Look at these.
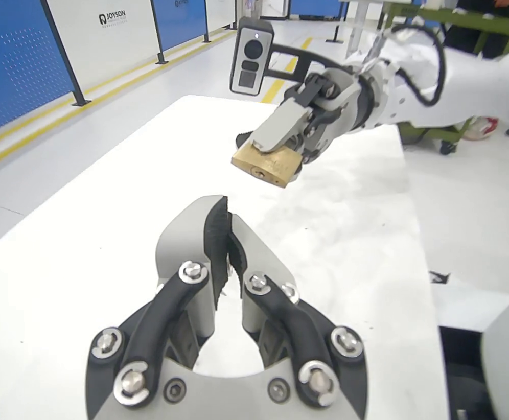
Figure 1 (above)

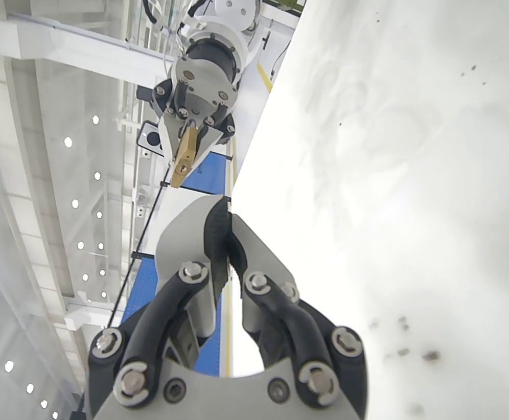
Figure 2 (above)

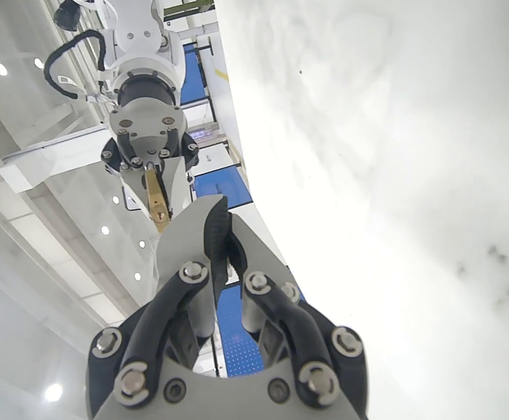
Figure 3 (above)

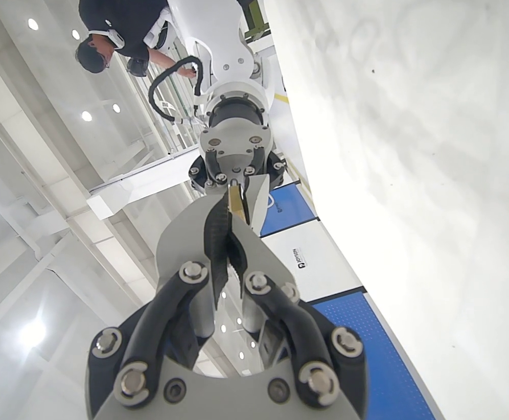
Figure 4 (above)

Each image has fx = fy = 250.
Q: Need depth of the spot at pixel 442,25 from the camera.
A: Roughly 152 mm from the viewpoint.
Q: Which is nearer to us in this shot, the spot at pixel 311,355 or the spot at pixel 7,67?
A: The spot at pixel 311,355 is nearer the lens.
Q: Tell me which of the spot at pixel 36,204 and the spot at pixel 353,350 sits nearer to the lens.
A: The spot at pixel 353,350 is closer to the camera.
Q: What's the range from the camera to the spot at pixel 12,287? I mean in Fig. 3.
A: I'd estimate 2786 mm.
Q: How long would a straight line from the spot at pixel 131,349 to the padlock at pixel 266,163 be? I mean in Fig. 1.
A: It comes to 143 mm.
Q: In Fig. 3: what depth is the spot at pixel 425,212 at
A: Estimated at 156 mm.
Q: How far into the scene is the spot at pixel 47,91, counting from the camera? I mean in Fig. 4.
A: Around 3373 mm.
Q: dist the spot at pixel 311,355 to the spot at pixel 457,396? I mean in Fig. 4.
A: About 352 mm apart.
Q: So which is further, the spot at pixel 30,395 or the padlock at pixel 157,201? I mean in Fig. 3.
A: That would be the spot at pixel 30,395.
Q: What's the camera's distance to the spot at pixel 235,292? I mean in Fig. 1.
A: 288 mm from the camera.
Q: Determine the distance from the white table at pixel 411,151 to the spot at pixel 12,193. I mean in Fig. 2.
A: They're about 4946 mm apart.
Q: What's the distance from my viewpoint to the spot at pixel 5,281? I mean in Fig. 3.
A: The depth is 2734 mm.
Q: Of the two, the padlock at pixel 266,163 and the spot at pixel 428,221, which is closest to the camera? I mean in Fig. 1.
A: The padlock at pixel 266,163.
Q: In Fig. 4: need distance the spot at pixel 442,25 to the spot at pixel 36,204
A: Roughly 4257 mm in a straight line.
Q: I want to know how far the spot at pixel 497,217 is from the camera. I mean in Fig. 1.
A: I'd estimate 1381 mm.
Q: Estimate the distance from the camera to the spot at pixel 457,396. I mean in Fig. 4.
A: The depth is 271 mm.
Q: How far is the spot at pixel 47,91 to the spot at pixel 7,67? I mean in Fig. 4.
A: That's roughly 594 mm.
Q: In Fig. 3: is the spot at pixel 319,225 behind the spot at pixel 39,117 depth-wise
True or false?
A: false
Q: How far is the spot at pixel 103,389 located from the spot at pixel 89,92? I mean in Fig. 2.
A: Best guess: 5896 mm.
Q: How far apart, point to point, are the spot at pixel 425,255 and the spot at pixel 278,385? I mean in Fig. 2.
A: Looks like 150 mm.
